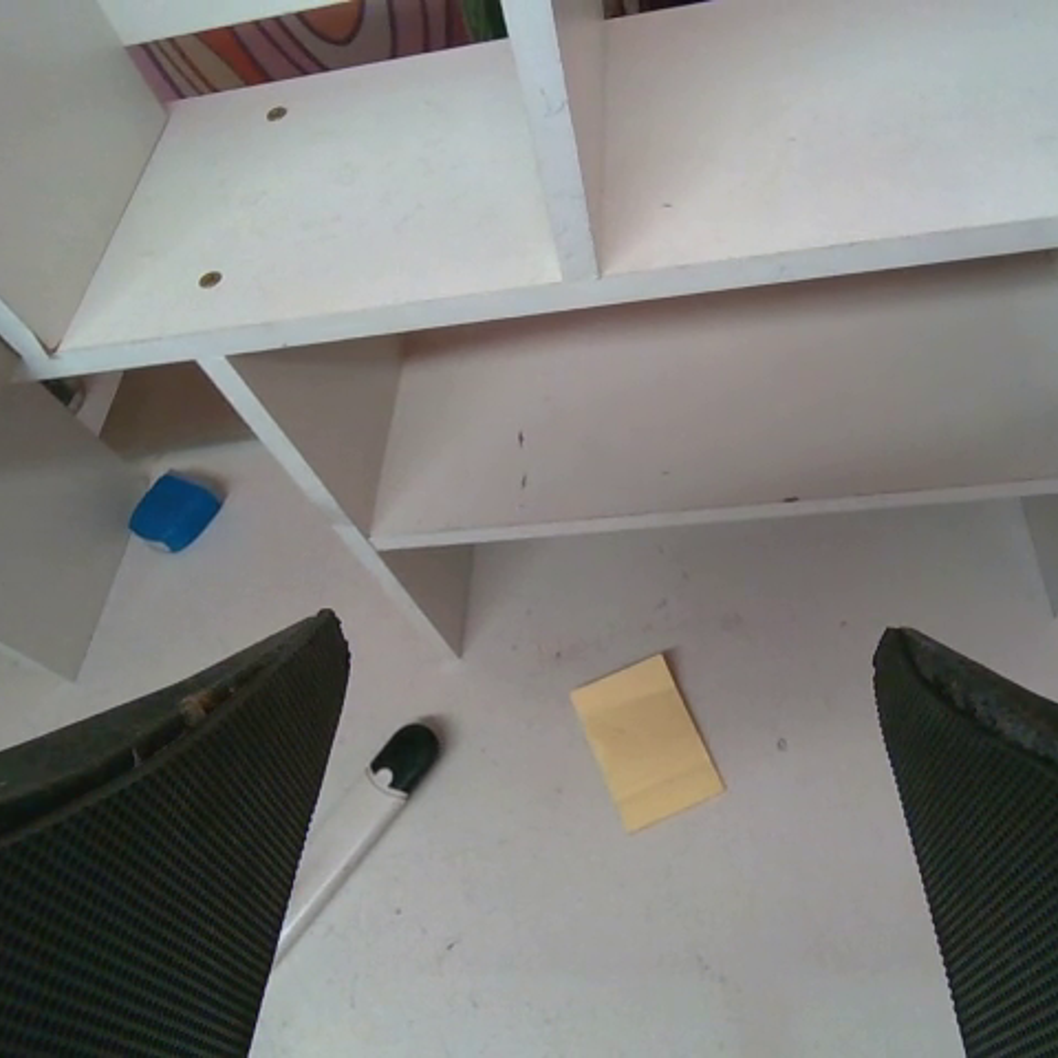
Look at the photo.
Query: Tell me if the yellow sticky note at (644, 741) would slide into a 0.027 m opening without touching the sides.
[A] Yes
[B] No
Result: B
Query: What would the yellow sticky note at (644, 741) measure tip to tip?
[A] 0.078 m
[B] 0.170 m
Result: A
